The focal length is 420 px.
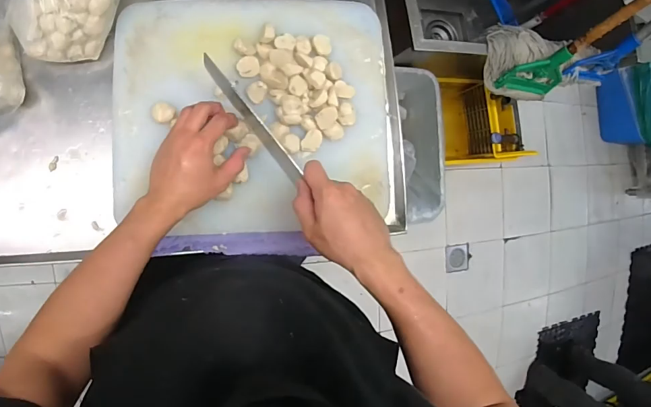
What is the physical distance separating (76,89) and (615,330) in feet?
8.880

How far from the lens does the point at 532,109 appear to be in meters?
1.737

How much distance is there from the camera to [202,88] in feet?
1.741

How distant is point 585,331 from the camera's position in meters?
1.896

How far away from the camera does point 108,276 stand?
14.98 inches

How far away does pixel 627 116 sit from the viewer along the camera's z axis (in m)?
1.638

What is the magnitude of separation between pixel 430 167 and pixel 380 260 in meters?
0.704

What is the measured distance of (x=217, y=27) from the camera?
0.529 meters

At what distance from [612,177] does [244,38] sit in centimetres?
219.3

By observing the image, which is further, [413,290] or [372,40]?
[372,40]

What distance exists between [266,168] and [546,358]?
193.4 centimetres

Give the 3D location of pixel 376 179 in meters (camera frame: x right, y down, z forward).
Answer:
(0.074, -0.034, 0.596)

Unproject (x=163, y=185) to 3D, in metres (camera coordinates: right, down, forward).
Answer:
(-0.186, -0.021, 0.453)

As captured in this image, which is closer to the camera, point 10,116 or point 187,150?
point 187,150

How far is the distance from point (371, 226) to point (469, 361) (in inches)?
7.33

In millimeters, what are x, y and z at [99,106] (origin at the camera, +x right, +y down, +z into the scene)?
(-323, -145, 526)

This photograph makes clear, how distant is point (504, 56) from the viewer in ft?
2.766

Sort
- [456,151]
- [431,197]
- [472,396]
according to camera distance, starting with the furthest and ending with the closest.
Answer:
[456,151] → [431,197] → [472,396]

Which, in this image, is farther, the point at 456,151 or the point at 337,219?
the point at 456,151

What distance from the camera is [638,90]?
5.029ft

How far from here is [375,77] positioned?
23.27 inches

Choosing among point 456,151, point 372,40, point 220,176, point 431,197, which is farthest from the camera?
point 456,151

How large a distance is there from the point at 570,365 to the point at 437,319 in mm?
1989
